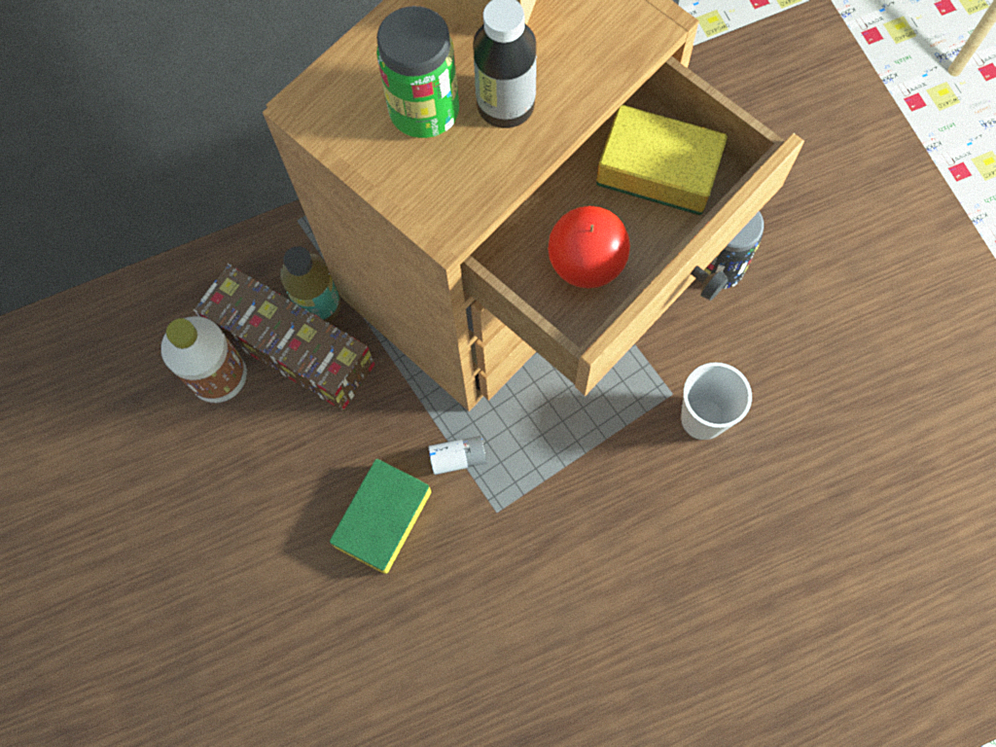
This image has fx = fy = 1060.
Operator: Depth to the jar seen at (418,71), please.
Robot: The jar seen at (418,71) sits about 0.80 m away.
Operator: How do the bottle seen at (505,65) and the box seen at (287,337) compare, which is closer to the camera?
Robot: The bottle, I think.
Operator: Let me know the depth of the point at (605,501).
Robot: 1.21 m, roughly.
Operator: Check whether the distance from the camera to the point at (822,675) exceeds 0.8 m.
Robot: yes
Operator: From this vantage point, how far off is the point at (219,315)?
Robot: 1.22 m from the camera.
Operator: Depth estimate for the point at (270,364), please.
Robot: Roughly 1.25 m.
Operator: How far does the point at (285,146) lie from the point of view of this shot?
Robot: 0.93 m, roughly.
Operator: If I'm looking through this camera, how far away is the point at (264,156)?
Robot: Estimated at 1.81 m.
